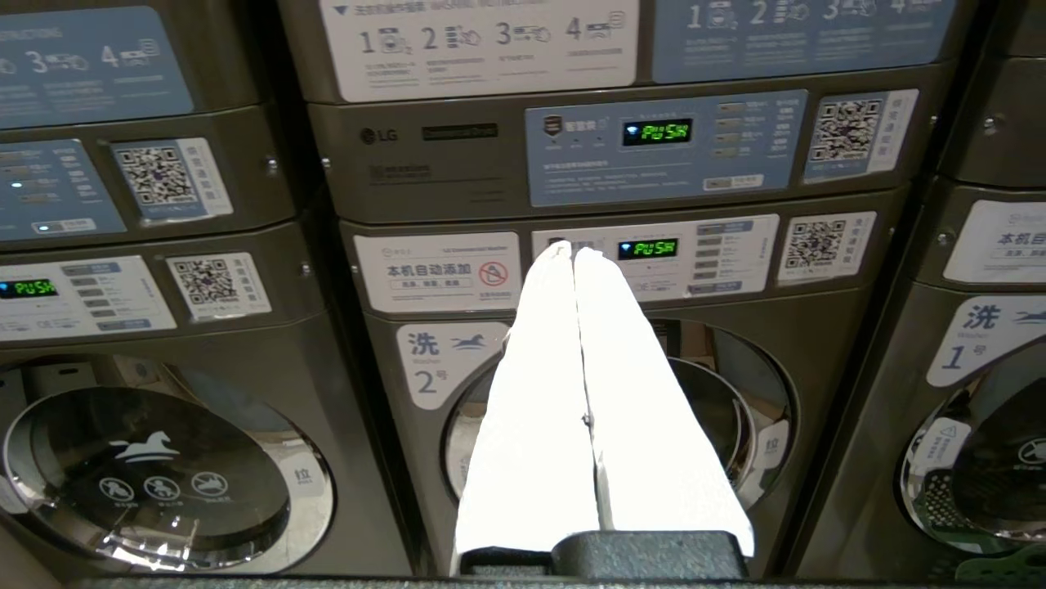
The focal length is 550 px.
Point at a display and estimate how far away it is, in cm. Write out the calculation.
Position in the image: (644, 132)
Endpoints: (623, 134), (691, 130)
Apparent span = sqrt((691 - 623)^2 + (134 - 130)^2) = 68 px
Real span ≈ 7.0 cm
Depth = focal length * real span / apparent span = 550 * 7.0 / 68 = 56.6 cm
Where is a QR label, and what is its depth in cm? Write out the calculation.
Position in the image: (219, 281)
Endpoints: (179, 290), (262, 283)
Apparent span = sqrt((262 - 179)^2 + (290 - 283)^2) = 83 px
Real span ≈ 9.8 cm
Depth = focal length * real span / apparent span = 550 * 9.8 / 83 = 64.9 cm
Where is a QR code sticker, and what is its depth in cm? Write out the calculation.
Position in the image: (847, 117)
Endpoints: (814, 131), (876, 129)
Apparent span = sqrt((876 - 814)^2 + (131 - 129)^2) = 62 px
Real span ≈ 6.7 cm
Depth = focal length * real span / apparent span = 550 * 6.7 / 62 = 59.4 cm
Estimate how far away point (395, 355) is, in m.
0.72
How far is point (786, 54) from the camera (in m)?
0.51
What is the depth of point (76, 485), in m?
0.88
